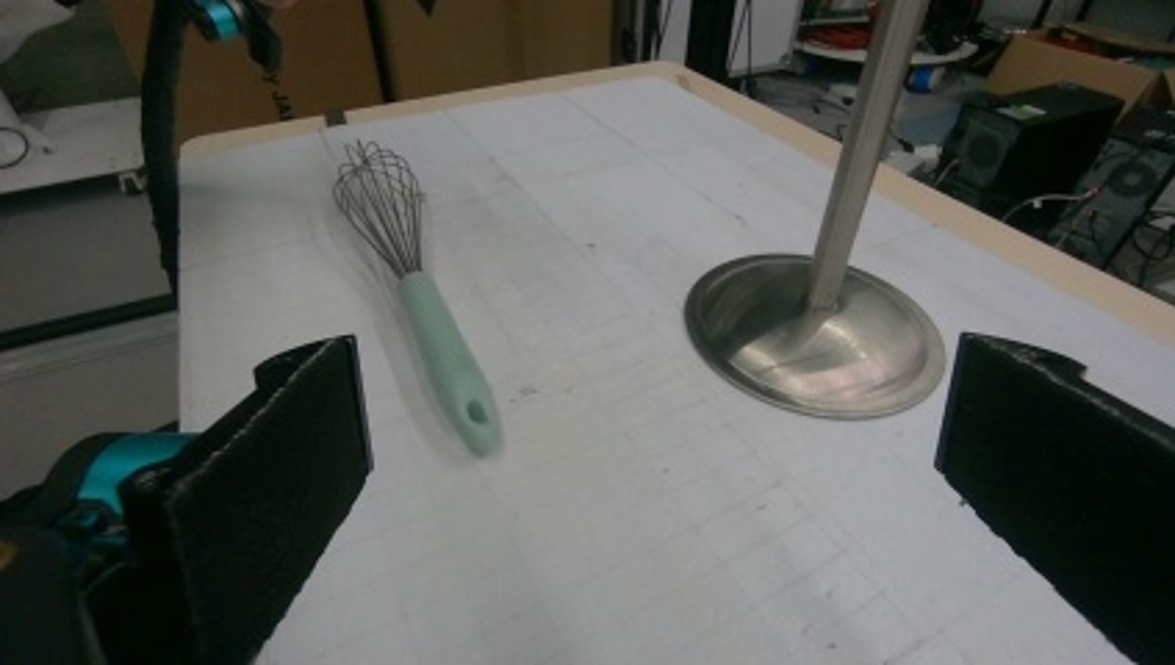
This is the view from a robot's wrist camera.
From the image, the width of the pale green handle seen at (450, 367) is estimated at 0.023 metres.
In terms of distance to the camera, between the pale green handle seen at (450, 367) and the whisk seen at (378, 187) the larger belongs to the whisk.
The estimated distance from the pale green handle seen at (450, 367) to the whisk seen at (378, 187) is 0.258 metres.
